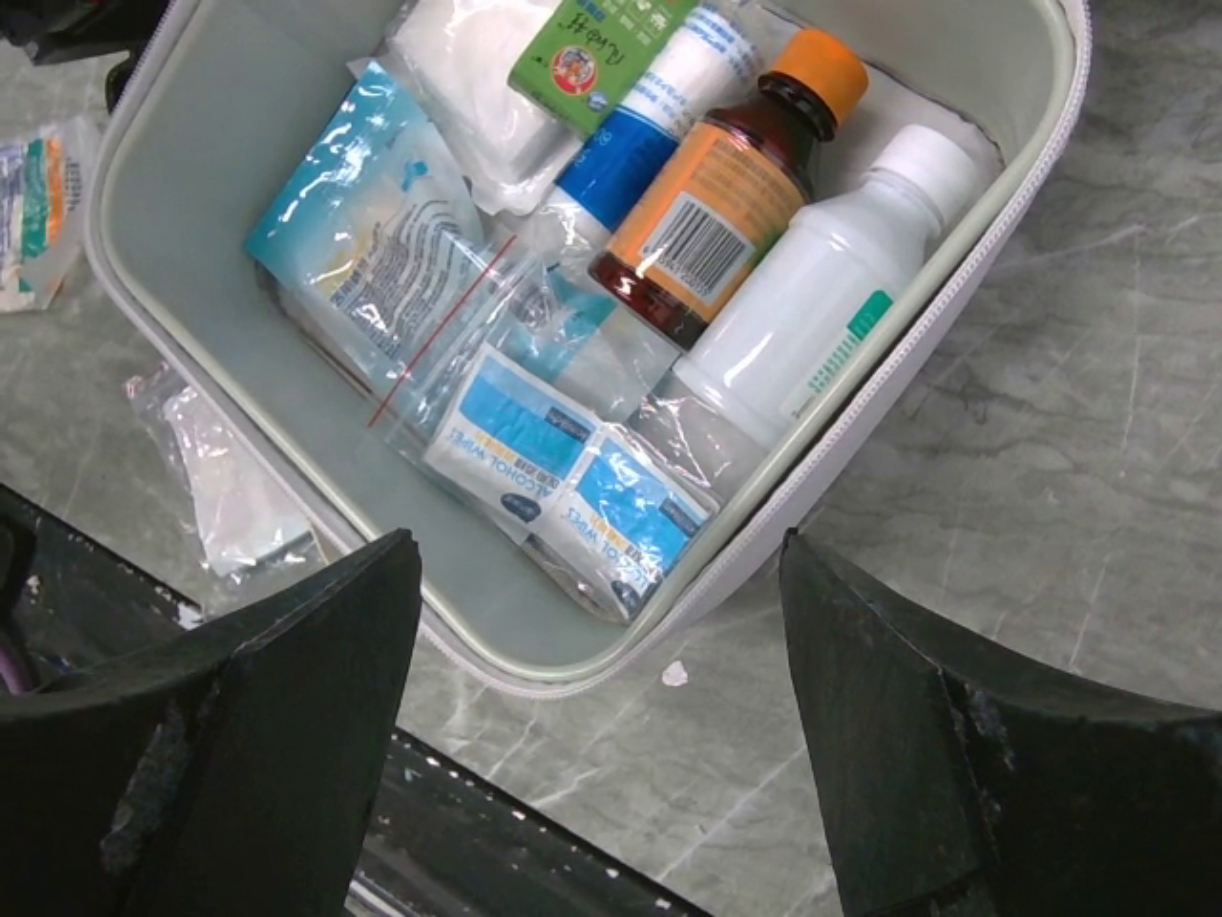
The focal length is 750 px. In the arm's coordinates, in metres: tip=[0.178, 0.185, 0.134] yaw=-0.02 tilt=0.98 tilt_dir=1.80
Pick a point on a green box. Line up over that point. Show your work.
Green box: at (596, 46)
Going straight down, the gripper lands at: (717, 530)
Offset right in the picture ≈ -0.036 m
Offset up in the picture ≈ 0.161 m
Picture right, in the arm's axes = (cos(yaw), sin(yaw)) = (cos(-0.02), sin(-0.02)) = (1.000, -0.020)
Picture up, in the arm's axes = (-sin(yaw), cos(yaw)) = (0.020, 1.000)
Move = offset right × picture right + offset up × picture up = -0.036 × (1.000, -0.020) + 0.161 × (0.020, 1.000) = (-0.033, 0.162) m
New position = tip + move = (0.178, 0.185) + (-0.033, 0.162) = (0.145, 0.347) m
Distance to move = √((-0.033)² + 0.162²) = 0.165 m
Already lined up (within 0.02 m)? 0.165 ≥ 0.02, so no
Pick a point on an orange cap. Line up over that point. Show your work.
Orange cap: at (816, 58)
Going straight down, the gripper lands at: (717, 530)
Offset right in the picture ≈ 0.035 m
Offset up in the picture ≈ 0.141 m
Picture right, in the arm's axes = (cos(yaw), sin(yaw)) = (cos(-0.02), sin(-0.02)) = (1.000, -0.020)
Picture up, in the arm's axes = (-sin(yaw), cos(yaw)) = (0.020, 1.000)
Move = offset right × picture right + offset up × picture up = 0.035 × (1.000, -0.020) + 0.141 × (0.020, 1.000) = (0.038, 0.140) m
New position = tip + move = (0.178, 0.185) + (0.038, 0.140) = (0.216, 0.325) m
Distance to move = √(0.038² + 0.140²) = 0.145 m
Already lined up (within 0.02 m)? 0.145 ≥ 0.02, so no
